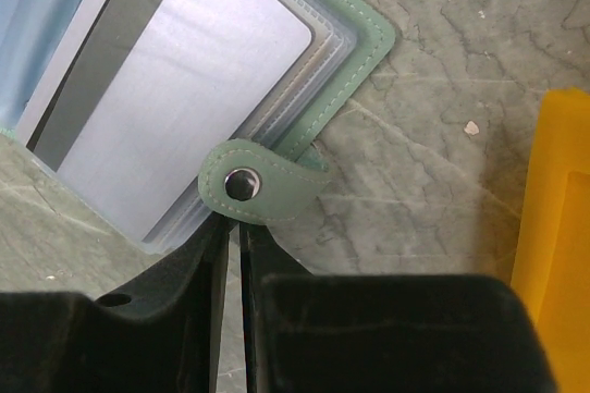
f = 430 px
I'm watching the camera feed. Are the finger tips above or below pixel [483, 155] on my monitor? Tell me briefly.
In the photo, the finger tips are below pixel [483, 155].
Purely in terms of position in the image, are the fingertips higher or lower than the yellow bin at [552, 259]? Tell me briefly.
In the image, the fingertips appear higher than the yellow bin at [552, 259].
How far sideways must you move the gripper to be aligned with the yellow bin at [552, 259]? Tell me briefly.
I'd say 77 millimetres to the right.
